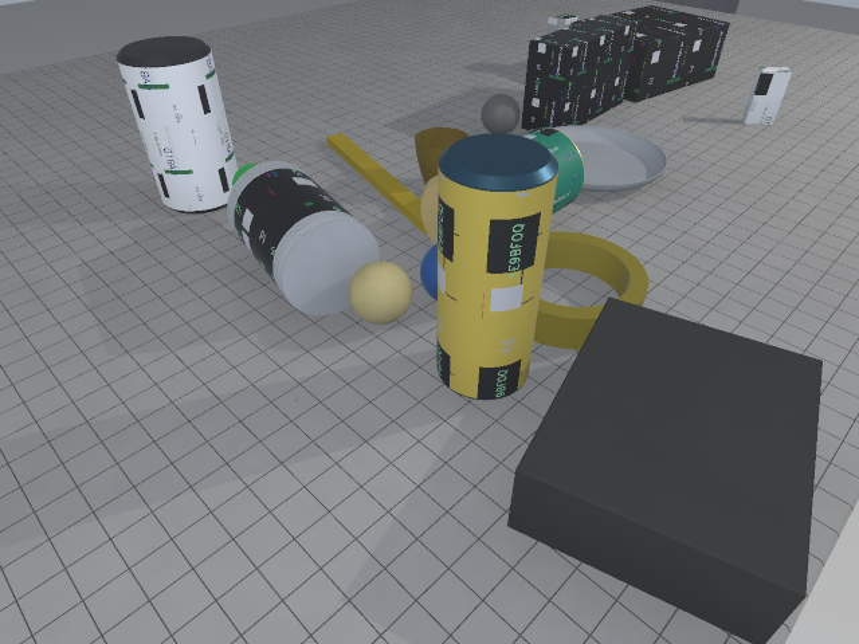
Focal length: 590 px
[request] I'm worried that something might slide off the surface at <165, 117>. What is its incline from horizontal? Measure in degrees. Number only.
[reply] 90
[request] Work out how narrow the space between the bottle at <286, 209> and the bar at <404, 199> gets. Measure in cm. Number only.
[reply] 6.9
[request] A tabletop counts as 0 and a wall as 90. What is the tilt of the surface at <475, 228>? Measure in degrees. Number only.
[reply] 90
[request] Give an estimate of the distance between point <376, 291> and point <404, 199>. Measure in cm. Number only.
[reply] 16.2
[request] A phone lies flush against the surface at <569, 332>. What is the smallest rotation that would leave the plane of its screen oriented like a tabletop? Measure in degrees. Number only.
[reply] 90
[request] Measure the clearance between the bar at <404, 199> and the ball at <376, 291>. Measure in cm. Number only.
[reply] 8.6
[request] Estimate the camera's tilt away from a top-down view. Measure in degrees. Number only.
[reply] 50
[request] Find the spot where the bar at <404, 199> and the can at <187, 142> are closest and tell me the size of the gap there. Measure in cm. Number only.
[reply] 10.2
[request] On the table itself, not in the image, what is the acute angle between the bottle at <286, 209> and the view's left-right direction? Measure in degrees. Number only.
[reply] 57
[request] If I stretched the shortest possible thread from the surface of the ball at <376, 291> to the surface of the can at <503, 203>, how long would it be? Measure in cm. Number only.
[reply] 3.3
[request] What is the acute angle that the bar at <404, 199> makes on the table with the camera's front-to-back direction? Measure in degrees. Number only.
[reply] 30
